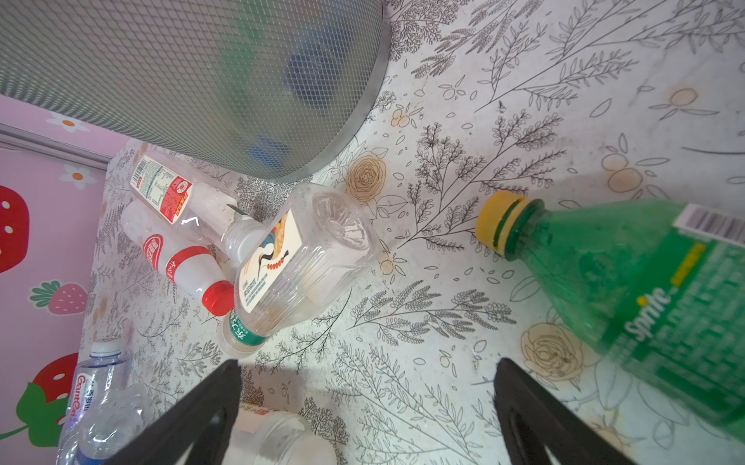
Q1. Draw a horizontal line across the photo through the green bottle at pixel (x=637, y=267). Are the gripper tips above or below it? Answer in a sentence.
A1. The gripper tips appear below the green bottle at pixel (x=637, y=267) in the photo.

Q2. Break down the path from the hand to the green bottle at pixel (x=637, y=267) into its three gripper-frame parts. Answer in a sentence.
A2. I'd say 8.8 centimetres right, 3.9 centimetres up and 0.7 centimetres forward.

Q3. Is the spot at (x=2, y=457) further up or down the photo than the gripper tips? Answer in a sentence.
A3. In the photo, the spot at (x=2, y=457) appears further down.

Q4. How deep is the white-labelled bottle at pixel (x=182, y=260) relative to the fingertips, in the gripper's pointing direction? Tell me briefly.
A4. 17.3 centimetres in the pointing direction.

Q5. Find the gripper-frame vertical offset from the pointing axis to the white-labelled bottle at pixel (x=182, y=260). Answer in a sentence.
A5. The TCP, moving up or down in the gripper's own frame to center on the white-labelled bottle at pixel (x=182, y=260), needs to go 6.8 centimetres down.

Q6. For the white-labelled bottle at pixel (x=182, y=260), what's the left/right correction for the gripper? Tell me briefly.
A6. Should be 19.5 centimetres left.

